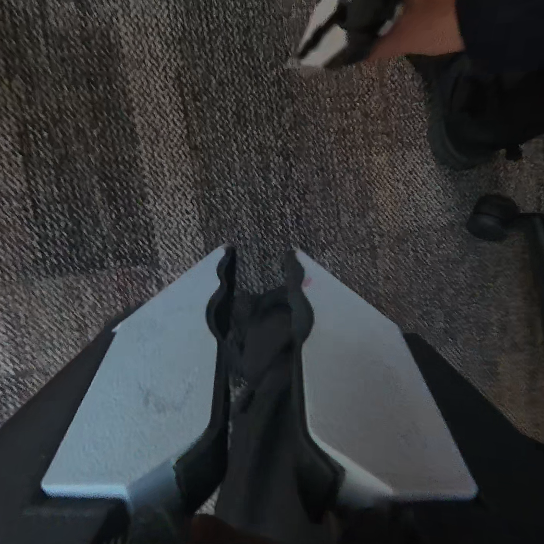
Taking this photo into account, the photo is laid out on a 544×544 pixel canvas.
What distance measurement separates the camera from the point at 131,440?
2.73 inches

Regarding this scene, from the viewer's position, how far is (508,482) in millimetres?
64

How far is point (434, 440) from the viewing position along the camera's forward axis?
7.1cm

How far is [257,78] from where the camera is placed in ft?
1.857

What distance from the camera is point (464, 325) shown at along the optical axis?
26.21 inches

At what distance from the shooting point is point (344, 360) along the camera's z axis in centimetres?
8.7

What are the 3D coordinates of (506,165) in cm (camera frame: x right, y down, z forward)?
(37.0, -16.4, 68.5)

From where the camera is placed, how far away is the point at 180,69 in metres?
0.537

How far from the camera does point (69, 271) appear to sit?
0.498 m

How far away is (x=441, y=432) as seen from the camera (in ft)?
0.236
